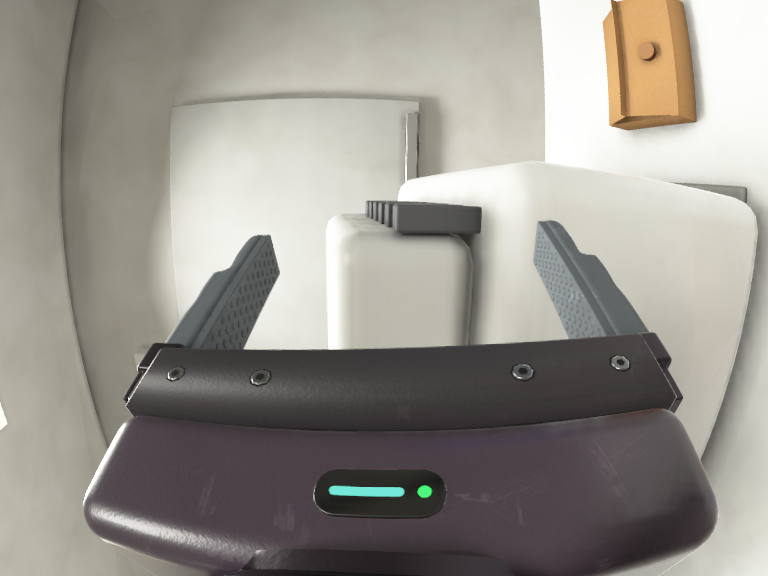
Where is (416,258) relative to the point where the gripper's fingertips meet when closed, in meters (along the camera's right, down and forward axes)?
(0.020, -0.009, 0.181)

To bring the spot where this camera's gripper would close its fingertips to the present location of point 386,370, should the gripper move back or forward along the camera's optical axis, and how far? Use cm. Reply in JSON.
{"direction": "back", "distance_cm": 8.9}

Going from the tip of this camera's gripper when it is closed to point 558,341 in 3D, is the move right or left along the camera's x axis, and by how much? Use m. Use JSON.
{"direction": "right", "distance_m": 0.028}

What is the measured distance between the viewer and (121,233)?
1959 mm

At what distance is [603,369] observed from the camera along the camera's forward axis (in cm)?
6.7

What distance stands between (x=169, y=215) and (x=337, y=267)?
205.4 centimetres

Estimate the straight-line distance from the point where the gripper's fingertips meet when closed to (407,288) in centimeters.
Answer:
18.6

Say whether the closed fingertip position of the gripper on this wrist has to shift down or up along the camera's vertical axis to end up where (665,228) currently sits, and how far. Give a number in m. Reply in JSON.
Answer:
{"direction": "up", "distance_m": 0.042}

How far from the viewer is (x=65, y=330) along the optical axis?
190.8cm

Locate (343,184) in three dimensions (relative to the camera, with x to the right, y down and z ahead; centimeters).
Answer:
(-21.4, -54.6, 203.6)

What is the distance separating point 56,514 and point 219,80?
268.6 centimetres

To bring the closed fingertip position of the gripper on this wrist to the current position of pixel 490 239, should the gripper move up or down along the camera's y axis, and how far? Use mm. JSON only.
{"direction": "up", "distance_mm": 25}

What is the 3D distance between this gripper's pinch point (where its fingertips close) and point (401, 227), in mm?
185

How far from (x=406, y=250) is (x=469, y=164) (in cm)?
200.5

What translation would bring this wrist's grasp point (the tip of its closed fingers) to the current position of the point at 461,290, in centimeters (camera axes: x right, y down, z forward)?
(6.3, 1.9, 19.5)

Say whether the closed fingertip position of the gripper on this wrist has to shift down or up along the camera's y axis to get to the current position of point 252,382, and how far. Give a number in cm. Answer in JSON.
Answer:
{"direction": "down", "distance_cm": 3.6}

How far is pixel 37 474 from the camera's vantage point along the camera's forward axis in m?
1.409

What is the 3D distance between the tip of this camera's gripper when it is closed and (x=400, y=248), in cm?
18.2

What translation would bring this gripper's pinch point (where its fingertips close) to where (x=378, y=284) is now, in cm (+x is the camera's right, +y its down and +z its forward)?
(-1.3, 1.4, 18.0)

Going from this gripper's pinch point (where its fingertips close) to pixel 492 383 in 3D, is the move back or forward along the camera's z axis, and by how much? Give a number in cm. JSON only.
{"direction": "back", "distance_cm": 9.5}
